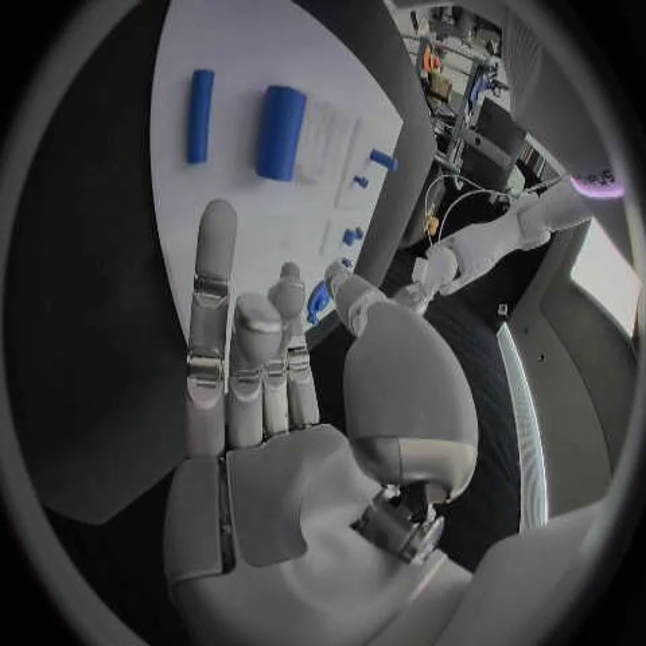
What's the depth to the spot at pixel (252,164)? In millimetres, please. It's 129 millimetres away.
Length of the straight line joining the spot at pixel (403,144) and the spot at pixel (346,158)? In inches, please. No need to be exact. It comes to 9 inches.
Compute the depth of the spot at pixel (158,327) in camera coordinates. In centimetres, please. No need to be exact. Around 13 centimetres.
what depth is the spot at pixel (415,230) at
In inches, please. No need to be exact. It's 55 inches away.
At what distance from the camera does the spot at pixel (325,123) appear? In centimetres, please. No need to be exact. Estimated at 15 centimetres.
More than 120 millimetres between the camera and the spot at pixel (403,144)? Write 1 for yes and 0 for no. 1
